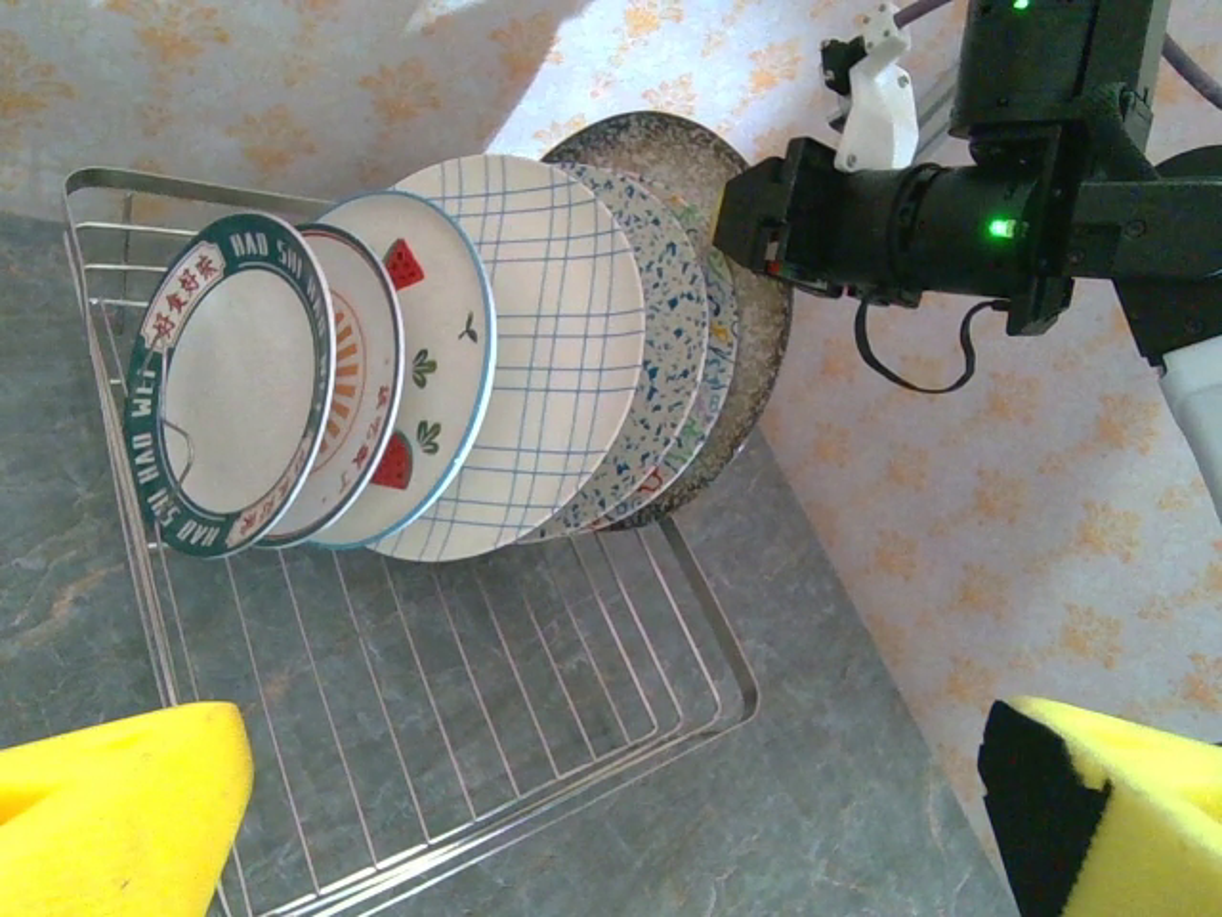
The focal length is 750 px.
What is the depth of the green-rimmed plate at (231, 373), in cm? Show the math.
Physical size ≈ 17.9 cm
Edges: (195, 555), (263, 214)
Apparent size = √((263 - 195)² + (555 - 214)²) = 348 px
Distance = focal length · physical size / apparent size = 750 · 17.9 / 348 = 38.6 cm
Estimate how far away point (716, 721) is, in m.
0.577
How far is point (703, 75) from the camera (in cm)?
60.7
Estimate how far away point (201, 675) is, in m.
0.399
